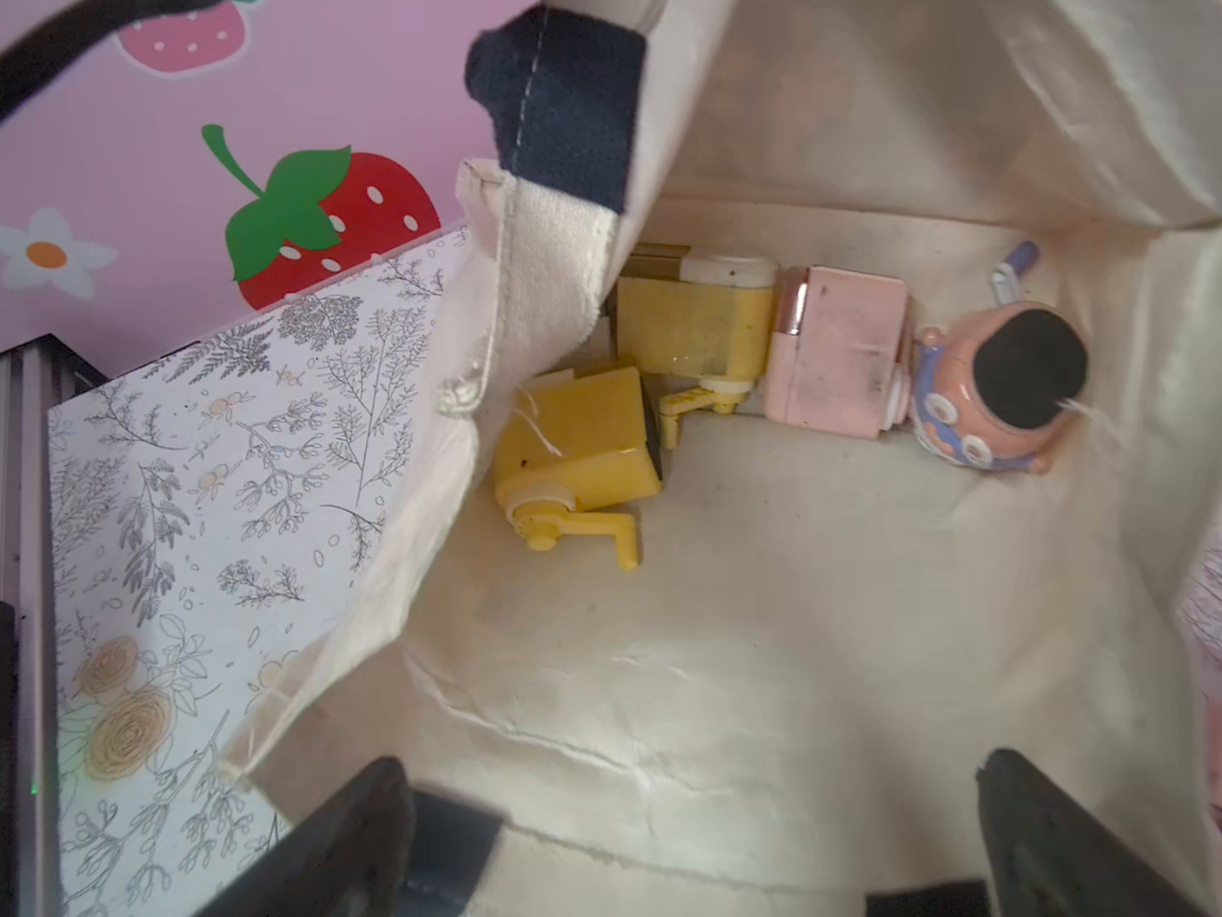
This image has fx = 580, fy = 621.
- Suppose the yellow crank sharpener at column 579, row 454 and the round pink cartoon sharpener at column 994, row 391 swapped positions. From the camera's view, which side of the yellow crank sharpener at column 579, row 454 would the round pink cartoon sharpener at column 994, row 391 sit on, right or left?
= left
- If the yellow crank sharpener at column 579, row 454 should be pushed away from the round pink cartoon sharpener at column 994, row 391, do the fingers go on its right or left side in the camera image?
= right
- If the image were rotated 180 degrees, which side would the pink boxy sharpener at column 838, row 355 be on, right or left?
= left
